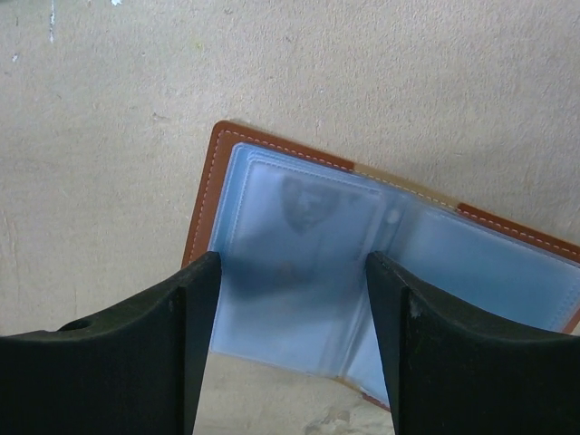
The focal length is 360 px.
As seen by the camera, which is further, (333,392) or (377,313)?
(333,392)

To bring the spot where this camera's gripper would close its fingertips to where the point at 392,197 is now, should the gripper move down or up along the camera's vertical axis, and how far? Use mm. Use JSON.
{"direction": "up", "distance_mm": 26}

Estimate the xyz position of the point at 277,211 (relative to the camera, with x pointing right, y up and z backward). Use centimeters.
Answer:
(-0.8, 0.5, -15.0)

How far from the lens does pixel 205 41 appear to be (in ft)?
0.45

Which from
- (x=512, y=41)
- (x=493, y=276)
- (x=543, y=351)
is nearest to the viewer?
(x=543, y=351)

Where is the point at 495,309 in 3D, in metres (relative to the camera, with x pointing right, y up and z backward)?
(0.085, -0.037, -0.150)

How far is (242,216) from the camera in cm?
15.3

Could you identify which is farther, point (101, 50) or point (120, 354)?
point (101, 50)

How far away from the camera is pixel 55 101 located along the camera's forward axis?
0.15 m

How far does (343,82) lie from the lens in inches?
5.31

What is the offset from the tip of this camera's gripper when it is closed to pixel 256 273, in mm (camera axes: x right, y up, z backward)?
(-17, -7, -11)

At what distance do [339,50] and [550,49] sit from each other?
73mm

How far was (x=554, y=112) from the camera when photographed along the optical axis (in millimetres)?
129

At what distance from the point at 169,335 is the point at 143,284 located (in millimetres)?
94

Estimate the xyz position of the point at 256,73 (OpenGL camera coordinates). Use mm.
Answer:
(-15, 58, -138)

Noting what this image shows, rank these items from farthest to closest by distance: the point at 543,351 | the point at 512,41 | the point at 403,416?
the point at 512,41 → the point at 403,416 → the point at 543,351

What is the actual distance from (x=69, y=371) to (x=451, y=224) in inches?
5.30

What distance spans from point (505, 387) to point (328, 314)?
110 millimetres

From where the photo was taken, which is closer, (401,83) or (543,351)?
(543,351)

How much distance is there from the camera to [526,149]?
0.13 m

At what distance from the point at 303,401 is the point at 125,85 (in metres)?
0.17

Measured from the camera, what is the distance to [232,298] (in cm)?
16.6

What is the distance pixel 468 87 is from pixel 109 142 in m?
0.15

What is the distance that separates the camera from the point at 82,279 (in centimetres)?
17.9

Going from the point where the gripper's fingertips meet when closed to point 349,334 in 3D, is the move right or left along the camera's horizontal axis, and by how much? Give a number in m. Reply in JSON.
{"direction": "right", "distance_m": 0.026}

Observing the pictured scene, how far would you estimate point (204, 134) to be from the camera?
0.485ft

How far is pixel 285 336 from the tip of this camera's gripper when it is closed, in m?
0.04
